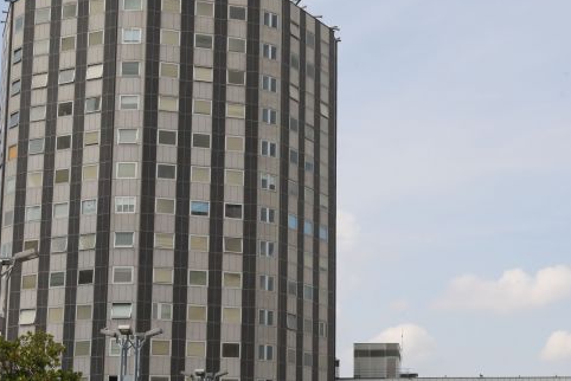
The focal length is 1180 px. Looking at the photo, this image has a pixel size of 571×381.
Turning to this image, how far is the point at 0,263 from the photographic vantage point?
33634 millimetres

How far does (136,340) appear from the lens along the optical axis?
49880 mm

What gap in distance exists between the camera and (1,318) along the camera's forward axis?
33.2 meters

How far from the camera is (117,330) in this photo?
47424 millimetres
